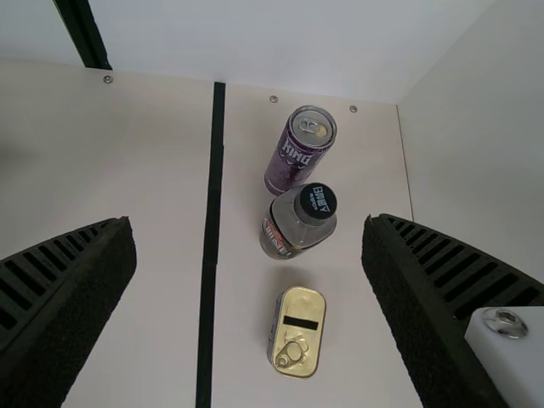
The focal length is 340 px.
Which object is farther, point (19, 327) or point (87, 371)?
point (87, 371)

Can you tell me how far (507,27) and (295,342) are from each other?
44.1 centimetres

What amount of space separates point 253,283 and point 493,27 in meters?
0.437

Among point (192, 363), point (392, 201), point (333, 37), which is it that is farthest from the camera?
point (392, 201)

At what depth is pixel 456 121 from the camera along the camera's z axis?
0.455m

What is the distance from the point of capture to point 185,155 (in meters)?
0.489

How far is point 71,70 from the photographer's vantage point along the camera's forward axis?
497 mm

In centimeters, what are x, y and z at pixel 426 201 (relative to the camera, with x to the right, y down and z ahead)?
(23.5, -0.4, 50.8)

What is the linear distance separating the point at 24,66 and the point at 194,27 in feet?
0.873

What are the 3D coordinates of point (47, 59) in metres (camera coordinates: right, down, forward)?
(-0.335, -0.213, 0.490)

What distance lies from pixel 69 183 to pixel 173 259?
0.175 m

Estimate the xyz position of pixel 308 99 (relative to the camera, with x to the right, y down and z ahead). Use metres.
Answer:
(0.060, -0.177, 0.566)

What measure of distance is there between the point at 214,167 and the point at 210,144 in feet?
0.125

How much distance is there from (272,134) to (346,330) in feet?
1.010

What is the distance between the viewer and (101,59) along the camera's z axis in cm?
49.0

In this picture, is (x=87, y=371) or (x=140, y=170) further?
(x=140, y=170)

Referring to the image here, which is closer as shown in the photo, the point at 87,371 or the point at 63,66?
the point at 87,371

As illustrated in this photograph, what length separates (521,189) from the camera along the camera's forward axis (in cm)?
35.6

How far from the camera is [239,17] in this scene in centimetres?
42.6

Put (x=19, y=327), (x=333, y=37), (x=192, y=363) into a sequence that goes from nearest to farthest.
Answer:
(x=19, y=327), (x=192, y=363), (x=333, y=37)

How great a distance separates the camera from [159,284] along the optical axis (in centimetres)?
42.3

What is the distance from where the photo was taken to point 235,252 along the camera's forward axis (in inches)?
17.96

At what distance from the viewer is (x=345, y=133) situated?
55.8cm
